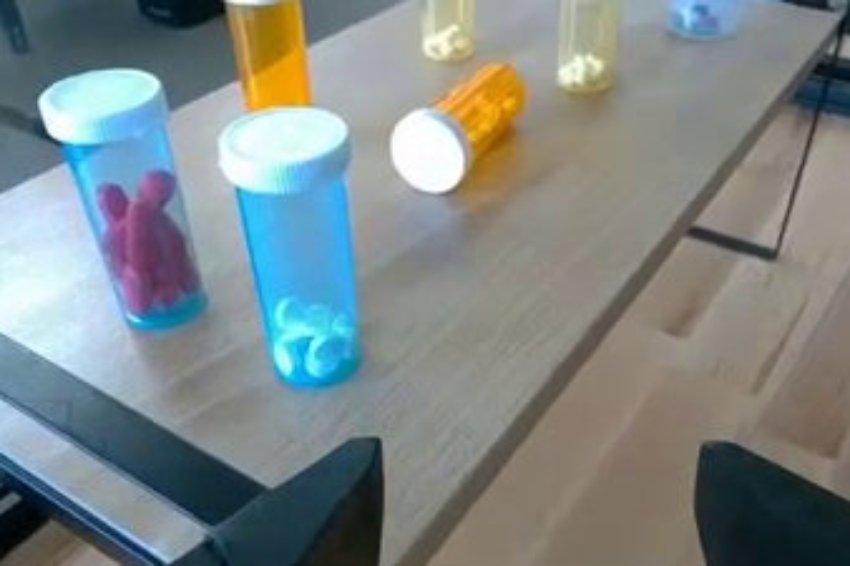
1. Nudge the white cap at (104, 106) a little leftward in the picture: are the yellow bottle at (443, 134) and the white cap at (104, 106) then further apart or closer together? Format: JSON
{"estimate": "further apart"}
2. If you cut the photo vertically between the yellow bottle at (443, 134) and the white cap at (104, 106), would the white cap at (104, 106) be on the right-hand piece? Format: JSON
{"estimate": "no"}
